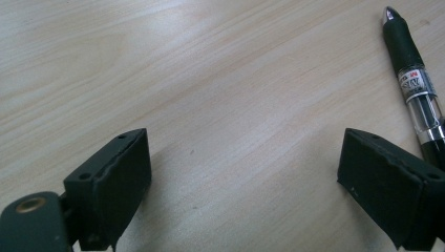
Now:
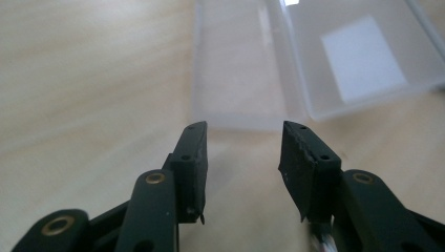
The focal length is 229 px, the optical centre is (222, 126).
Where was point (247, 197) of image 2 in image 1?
[327, 50]
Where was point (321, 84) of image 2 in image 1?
out of view
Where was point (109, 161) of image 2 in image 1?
[204, 25]
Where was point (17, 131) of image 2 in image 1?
[133, 9]
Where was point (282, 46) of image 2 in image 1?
out of view
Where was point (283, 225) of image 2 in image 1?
[366, 70]
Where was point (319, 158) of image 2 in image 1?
on the gripper
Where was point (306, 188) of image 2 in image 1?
on the gripper
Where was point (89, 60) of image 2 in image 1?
out of view
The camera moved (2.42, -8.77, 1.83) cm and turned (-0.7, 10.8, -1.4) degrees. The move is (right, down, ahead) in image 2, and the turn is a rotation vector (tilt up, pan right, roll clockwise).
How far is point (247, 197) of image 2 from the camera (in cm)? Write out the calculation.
Match in image 1: (327, 50)
Lens distortion: small
Corrected for the turn = (327, 50) rotated by (0.7, -10.8, 1.4) degrees = (280, 54)
Disparity in y = 54 - 197 = -143 px
Pixels from centre = 54 - 126 = -72 px
Depth = (focal length × move down - pixels from centre × move ahead) / disparity = (229 × (-8.77) - (-72) × 1.83) / (-143) = (-2008.33 - (-131.76)) / (-143) = -1876.57 / (-143) = 13.1 cm
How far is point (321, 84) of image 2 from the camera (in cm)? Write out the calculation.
Match in image 1: out of view, so can't triangulate
Depth by eye ≈ 14.9 cm
